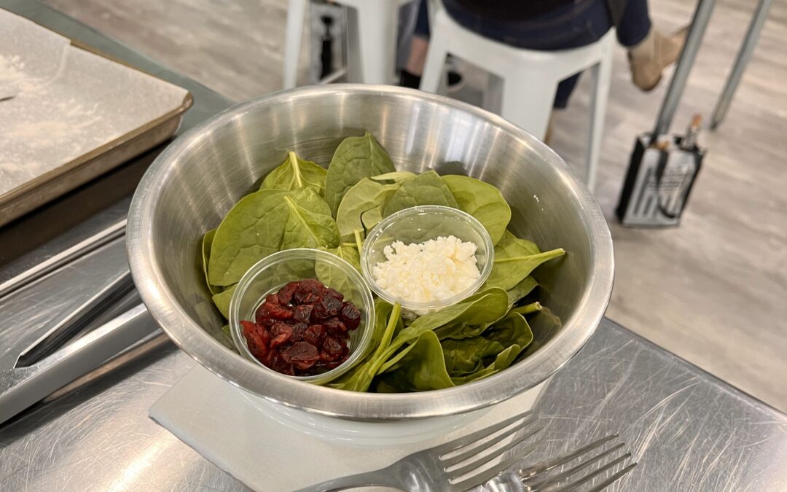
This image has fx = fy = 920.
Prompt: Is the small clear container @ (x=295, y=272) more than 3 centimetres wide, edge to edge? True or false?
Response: true

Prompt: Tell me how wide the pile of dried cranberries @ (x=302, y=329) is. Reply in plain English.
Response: Approximately 5.3 centimetres.

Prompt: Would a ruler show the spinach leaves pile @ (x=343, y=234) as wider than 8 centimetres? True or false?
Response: true

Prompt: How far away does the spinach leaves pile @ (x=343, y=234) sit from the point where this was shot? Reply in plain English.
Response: It's about 48.9 centimetres away.

